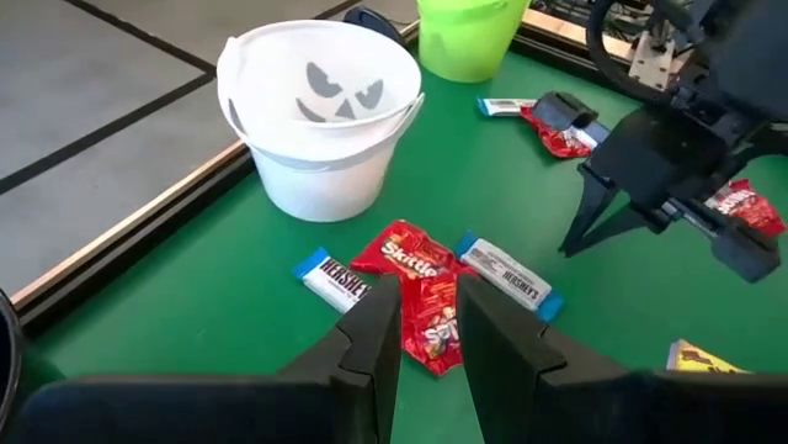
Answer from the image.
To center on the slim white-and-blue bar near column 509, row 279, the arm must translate right.
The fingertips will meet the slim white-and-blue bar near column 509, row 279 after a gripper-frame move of 8.0 cm right, 9.6 cm down and 19.3 cm forward.
